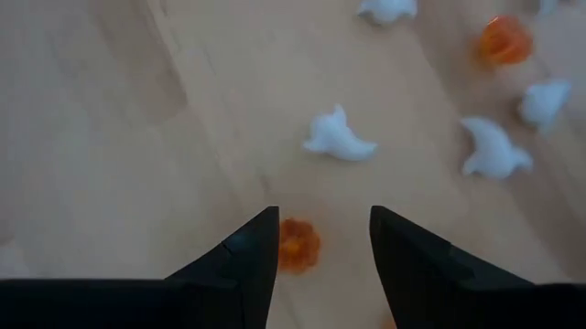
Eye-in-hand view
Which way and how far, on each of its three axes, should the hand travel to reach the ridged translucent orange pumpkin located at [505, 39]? Right: 9.0cm, up: 6.3cm and forward: 5.8cm
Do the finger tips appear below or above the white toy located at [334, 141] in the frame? Below
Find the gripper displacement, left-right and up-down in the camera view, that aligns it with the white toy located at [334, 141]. Right: 0.7cm and up: 1.8cm
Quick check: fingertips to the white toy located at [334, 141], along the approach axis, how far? 3.7cm
